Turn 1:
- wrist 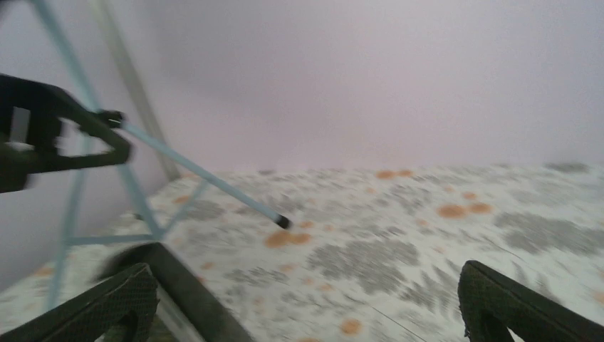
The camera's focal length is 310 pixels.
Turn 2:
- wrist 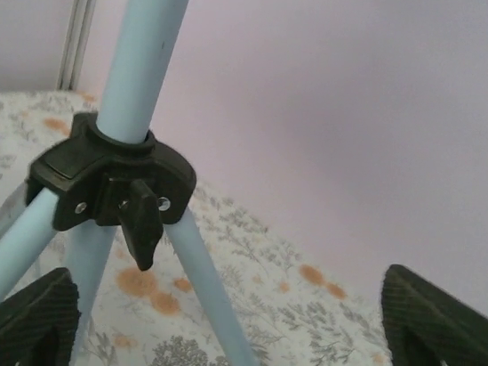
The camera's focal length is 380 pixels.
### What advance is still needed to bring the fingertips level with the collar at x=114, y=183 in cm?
4.0

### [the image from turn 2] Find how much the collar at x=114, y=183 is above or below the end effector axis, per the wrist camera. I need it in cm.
up 0.8

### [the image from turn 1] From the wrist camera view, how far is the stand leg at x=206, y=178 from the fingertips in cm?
42.1

